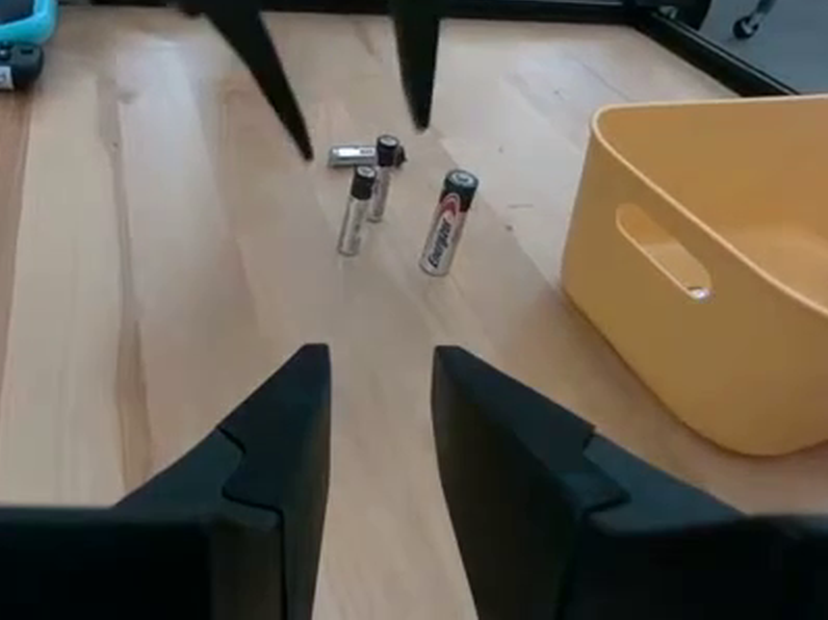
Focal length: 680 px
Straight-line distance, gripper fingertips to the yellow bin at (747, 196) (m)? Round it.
0.33
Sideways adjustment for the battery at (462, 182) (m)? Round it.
right by 0.05
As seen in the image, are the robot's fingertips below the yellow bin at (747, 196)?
yes
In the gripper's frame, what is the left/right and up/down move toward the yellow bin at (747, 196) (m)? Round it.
right by 0.21, down by 0.04
